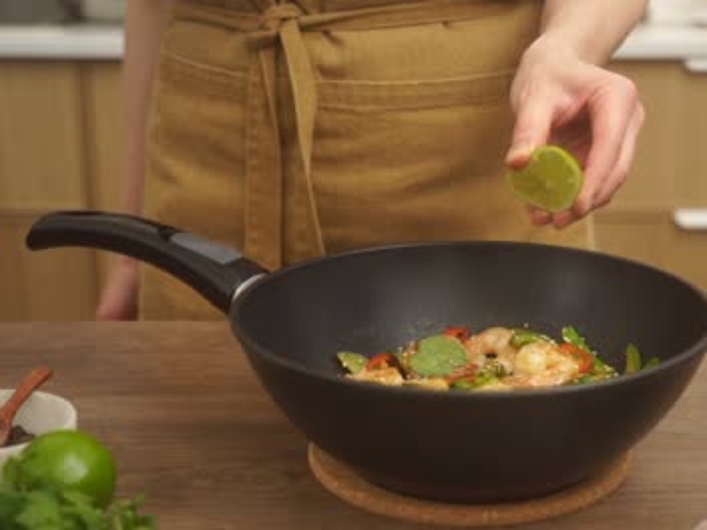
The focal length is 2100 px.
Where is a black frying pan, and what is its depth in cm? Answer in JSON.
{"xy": [414, 310], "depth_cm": 131.9}
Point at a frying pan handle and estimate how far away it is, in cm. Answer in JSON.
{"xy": [151, 249], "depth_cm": 126.1}
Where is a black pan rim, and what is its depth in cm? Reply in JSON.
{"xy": [475, 394], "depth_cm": 105.4}
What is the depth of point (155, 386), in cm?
130.2
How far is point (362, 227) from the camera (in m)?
1.513
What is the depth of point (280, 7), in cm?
149.1
